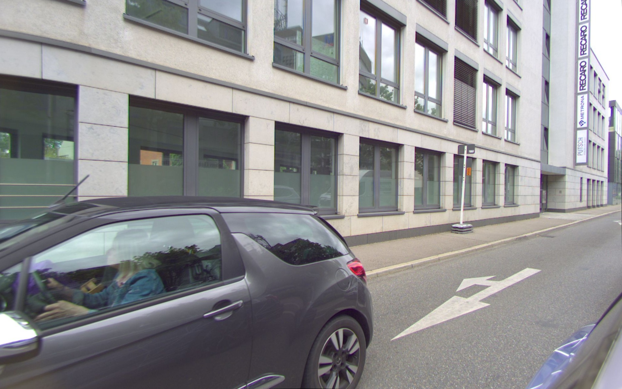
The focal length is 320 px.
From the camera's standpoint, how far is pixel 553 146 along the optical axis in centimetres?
2454

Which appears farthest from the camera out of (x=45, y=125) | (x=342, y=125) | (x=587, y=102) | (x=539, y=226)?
(x=587, y=102)

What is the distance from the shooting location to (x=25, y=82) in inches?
172

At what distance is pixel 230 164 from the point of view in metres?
6.29

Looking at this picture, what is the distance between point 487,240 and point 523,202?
966 centimetres

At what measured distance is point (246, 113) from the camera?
621 cm

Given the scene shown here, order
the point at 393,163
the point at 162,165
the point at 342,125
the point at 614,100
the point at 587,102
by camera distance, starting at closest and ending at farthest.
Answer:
the point at 162,165 < the point at 342,125 < the point at 393,163 < the point at 587,102 < the point at 614,100

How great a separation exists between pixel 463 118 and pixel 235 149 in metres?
9.89

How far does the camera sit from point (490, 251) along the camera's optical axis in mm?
8320

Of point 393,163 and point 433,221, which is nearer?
point 393,163

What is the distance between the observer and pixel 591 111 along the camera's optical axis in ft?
95.1

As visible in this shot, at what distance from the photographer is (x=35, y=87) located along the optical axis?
4.45m

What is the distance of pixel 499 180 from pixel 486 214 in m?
2.36

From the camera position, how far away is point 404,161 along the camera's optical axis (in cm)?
983

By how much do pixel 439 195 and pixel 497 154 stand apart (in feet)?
16.6

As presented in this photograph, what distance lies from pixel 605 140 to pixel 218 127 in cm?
4302

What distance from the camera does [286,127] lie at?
7.09 meters

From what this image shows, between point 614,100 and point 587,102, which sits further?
point 614,100

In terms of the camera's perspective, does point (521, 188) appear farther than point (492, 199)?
Yes

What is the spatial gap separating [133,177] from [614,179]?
5699 centimetres

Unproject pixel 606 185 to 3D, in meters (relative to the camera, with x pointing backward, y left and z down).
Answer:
(-36.02, -33.57, -0.56)

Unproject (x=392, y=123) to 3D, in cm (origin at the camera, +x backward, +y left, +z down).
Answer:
(-925, -245, -186)

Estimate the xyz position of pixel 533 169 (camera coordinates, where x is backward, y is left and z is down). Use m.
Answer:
(-18.07, -12.74, -1.15)
